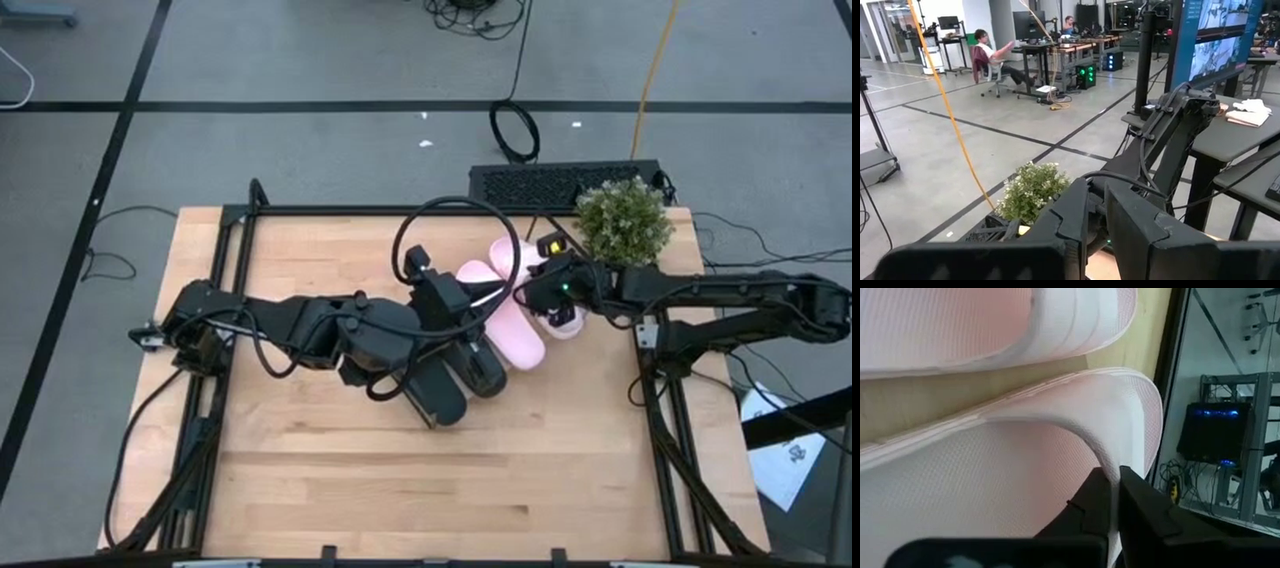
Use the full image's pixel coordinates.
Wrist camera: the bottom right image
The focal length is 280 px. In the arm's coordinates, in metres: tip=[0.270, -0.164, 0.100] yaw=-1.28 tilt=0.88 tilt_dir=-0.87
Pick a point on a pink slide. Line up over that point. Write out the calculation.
Pink slide: at (978, 491)
Spot straight below the gripper: (1017, 462)
Offset right in the image ≈ -0.022 m
Offset up in the image ≈ -0.011 m
Image right, in the arm's axes = (cos(yaw), sin(yaw)) = (cos(-1.28), sin(-1.28)) = (0.287, -0.958)
Image up, in the arm's axes = (-sin(yaw), cos(yaw)) = (0.958, 0.287)
Move = offset right × image right + offset up × image up = -0.022 × (0.287, -0.958) + (-0.011) × (0.958, 0.287) = (-0.017, 0.018) m
Goal = tip + move = (0.270, -0.164) + (-0.017, 0.018) = (0.253, -0.146) m
Length of the move = √((-0.017)² + 0.018²) = 0.025 m
Lined up to begin with (within 0.02 m)? 0.025 ≥ 0.02, so no
